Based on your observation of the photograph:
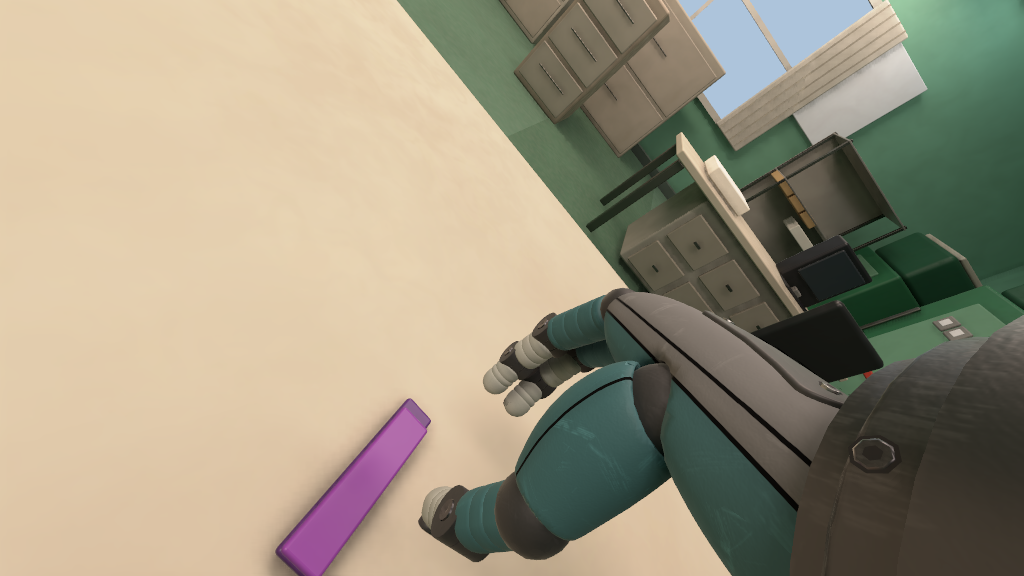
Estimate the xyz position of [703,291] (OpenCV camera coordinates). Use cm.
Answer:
(131.5, 2.4, 260.3)

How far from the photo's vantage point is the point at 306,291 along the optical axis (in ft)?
0.700

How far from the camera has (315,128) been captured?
0.277 metres

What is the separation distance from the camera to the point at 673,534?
344mm

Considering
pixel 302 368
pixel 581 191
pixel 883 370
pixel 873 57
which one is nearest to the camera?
pixel 883 370

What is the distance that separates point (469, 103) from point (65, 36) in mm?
353

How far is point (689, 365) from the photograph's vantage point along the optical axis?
0.070 meters

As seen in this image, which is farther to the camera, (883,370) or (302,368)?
(302,368)

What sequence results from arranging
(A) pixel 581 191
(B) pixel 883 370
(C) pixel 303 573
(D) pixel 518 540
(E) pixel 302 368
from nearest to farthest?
(B) pixel 883 370
(D) pixel 518 540
(C) pixel 303 573
(E) pixel 302 368
(A) pixel 581 191

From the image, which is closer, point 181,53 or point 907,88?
point 181,53

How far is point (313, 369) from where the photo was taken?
19.6cm

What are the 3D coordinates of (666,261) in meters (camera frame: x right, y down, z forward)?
(1.048, -0.180, 2.571)

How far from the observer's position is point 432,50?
18.87 inches

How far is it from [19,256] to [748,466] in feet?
0.781

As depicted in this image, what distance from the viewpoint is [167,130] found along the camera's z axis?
0.203 metres

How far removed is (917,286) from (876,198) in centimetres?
95.9

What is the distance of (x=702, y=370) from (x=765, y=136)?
19.039 ft

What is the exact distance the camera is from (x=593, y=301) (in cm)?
13.0

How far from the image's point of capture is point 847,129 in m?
4.275

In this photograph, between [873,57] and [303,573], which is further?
[873,57]

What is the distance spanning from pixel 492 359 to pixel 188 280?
186mm

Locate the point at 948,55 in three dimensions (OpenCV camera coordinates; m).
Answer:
(4.372, -2.329, 3.798)

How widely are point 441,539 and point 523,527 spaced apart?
32mm
